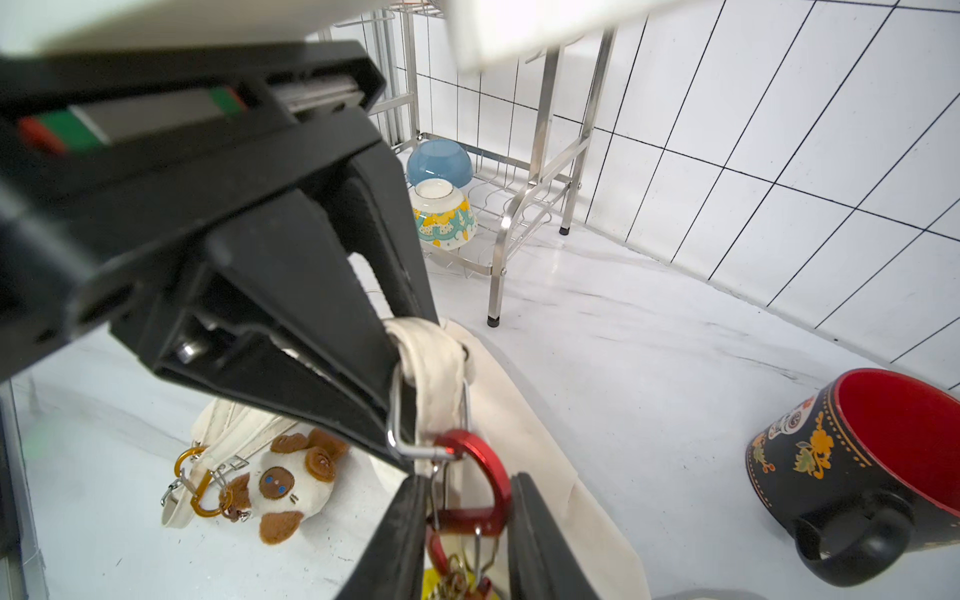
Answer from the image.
The gripper, to aim squarely at the brown plush decoration at column 278, row 523, must move in the image down.
Of the brown-and-white plush at column 295, row 473 and the red carabiner at column 461, row 521, the fingers are closer to the red carabiner.
For the fingertips to be even with the brown plush decoration at column 278, row 523, the arm must advance 9.6cm.
In the left-right direction, the brown plush decoration at column 278, row 523 is displaced from the claw by 14.7cm left.
